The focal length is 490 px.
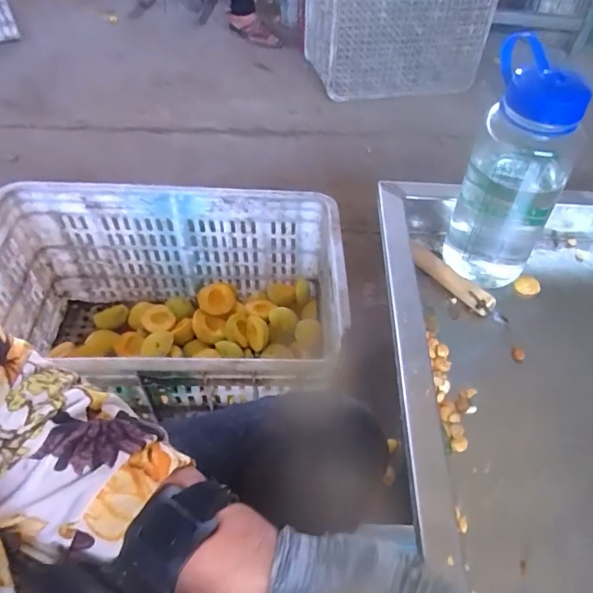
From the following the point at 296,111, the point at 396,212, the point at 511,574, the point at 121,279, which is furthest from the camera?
the point at 296,111

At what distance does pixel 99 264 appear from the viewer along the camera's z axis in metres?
0.941

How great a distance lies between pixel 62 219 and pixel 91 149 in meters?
0.649

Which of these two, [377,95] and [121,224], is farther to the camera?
[377,95]

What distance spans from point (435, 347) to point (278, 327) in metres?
0.461

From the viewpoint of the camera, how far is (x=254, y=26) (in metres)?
1.809

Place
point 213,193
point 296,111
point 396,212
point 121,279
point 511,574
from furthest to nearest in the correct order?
point 296,111 → point 121,279 → point 213,193 → point 396,212 → point 511,574

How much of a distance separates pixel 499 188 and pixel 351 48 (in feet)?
3.933

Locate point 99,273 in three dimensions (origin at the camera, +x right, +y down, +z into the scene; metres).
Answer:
(-0.363, -0.040, 0.957)

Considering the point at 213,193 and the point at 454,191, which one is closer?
the point at 454,191

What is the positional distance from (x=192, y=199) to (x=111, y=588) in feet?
2.210

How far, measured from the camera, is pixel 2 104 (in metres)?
1.506

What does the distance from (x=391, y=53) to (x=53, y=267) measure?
1161mm

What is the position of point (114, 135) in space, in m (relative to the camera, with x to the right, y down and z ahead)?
(-0.505, -0.445, 1.470)

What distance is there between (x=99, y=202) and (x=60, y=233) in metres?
0.105

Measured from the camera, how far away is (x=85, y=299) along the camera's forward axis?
1.011 meters

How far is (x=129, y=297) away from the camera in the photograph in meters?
1.015

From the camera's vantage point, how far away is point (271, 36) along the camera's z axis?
1.773 m

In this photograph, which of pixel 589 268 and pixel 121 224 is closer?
pixel 589 268

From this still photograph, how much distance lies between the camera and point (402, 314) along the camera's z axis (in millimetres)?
425

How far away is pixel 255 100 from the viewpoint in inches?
60.78

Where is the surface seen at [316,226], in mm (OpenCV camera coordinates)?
(37, -120, 867)

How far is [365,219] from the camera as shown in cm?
116.8
